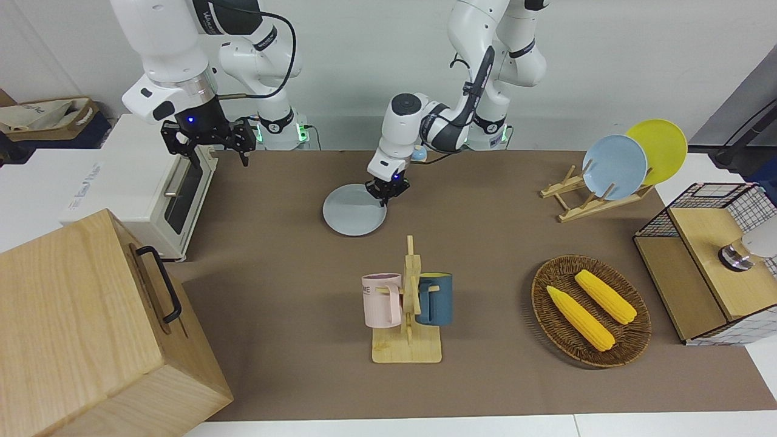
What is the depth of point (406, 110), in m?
0.823
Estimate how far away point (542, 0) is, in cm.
84.8
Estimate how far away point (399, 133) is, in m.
0.853
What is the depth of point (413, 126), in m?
0.846
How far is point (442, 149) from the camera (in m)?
0.904
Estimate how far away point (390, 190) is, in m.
1.046
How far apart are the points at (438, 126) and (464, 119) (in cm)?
6.1
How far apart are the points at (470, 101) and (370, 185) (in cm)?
33.9
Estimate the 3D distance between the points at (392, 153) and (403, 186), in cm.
17.2
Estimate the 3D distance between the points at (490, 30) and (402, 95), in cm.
24.2
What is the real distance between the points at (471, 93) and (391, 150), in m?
0.225
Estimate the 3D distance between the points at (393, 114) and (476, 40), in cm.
24.6
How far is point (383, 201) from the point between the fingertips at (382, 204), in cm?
2.7
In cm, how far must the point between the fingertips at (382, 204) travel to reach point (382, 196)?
5.2
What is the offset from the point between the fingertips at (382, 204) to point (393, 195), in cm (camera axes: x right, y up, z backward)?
3.0, 2.5, 4.0
